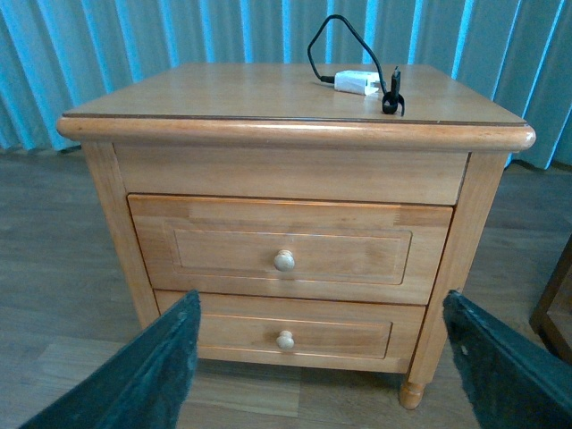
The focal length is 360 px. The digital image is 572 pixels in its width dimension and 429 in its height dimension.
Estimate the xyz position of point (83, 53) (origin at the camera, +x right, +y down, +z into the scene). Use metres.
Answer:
(-0.797, -0.651, 1.382)

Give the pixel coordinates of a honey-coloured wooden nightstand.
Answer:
(295,99)

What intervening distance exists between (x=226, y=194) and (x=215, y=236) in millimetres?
59

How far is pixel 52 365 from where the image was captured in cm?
69.1

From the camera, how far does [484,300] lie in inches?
32.58

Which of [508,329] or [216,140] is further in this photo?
[216,140]

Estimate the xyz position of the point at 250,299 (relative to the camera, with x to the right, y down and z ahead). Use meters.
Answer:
(-0.049, 0.111, 0.486)

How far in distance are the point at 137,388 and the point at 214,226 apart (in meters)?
0.364

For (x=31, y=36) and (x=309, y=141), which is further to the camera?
(x=31, y=36)

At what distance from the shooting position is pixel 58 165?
155.9 cm

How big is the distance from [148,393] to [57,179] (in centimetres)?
164.5

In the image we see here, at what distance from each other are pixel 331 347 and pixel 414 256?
198mm

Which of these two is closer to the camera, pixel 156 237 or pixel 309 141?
pixel 309 141

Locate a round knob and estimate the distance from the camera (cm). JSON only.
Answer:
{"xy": [283, 261], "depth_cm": 41.7}

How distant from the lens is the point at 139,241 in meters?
0.447

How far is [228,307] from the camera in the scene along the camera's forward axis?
0.500m

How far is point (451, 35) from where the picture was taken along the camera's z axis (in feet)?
3.996

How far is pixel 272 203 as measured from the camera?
1.306 ft

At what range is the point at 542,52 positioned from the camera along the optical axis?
1193mm
